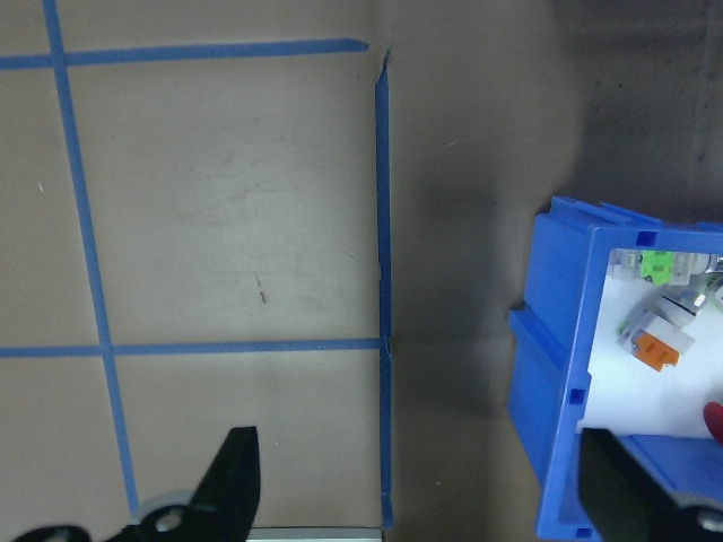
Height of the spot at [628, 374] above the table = 2 centimetres
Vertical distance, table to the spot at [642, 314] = 4 centimetres
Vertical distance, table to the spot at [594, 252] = 14 centimetres
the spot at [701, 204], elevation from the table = 0 centimetres
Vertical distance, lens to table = 41 centimetres
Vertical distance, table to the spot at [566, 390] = 14 centimetres
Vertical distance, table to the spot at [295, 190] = 0 centimetres
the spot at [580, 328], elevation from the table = 14 centimetres
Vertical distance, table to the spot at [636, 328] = 4 centimetres
